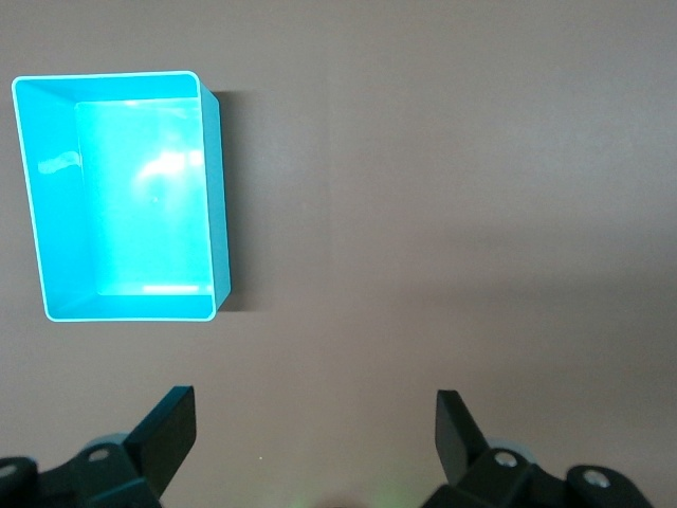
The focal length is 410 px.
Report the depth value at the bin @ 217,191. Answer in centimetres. 58.9
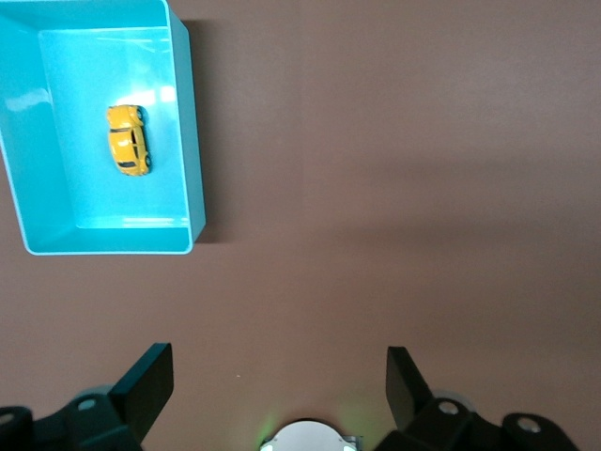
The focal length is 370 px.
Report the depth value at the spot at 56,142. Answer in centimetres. 56.5
